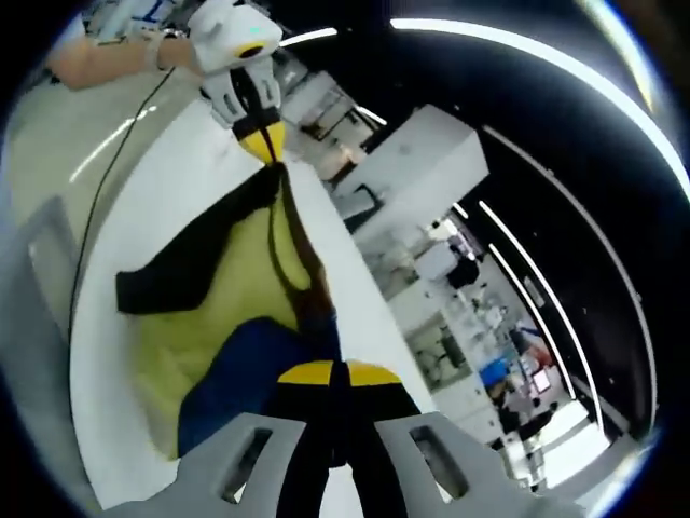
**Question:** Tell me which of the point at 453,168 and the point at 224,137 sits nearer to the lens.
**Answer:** the point at 224,137

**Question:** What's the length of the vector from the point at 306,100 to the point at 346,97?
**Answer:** approx. 4.0 ft

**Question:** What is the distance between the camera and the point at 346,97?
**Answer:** approx. 18.6 ft

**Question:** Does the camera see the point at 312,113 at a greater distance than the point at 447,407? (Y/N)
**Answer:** Y

